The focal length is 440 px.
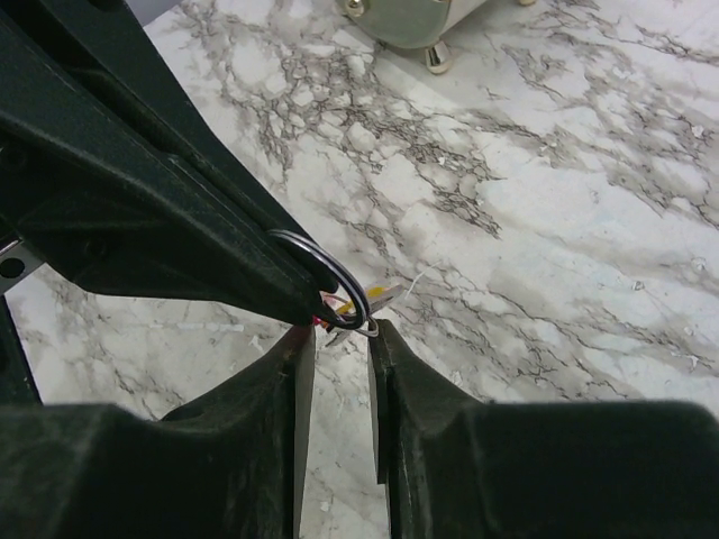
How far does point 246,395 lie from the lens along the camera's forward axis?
82 millimetres

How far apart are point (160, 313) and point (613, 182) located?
393 mm

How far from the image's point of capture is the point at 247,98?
0.481 m

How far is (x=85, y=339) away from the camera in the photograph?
389 millimetres

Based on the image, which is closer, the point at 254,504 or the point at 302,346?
the point at 254,504

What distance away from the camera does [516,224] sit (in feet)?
1.153

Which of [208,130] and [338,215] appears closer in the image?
[208,130]

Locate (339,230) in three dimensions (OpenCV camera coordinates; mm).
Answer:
(-19, -35, 383)

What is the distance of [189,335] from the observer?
14.54 inches

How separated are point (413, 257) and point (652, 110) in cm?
24.0

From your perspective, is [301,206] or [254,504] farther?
[301,206]

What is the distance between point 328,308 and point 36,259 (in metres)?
0.091

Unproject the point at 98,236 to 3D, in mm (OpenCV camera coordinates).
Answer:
(-72, -10, 120)

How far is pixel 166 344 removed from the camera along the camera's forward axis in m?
0.370

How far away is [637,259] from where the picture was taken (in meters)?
0.319

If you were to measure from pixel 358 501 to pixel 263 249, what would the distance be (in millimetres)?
252

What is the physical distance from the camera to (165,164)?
0.089 meters

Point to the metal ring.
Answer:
(328,277)

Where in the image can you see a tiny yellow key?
[378, 295]
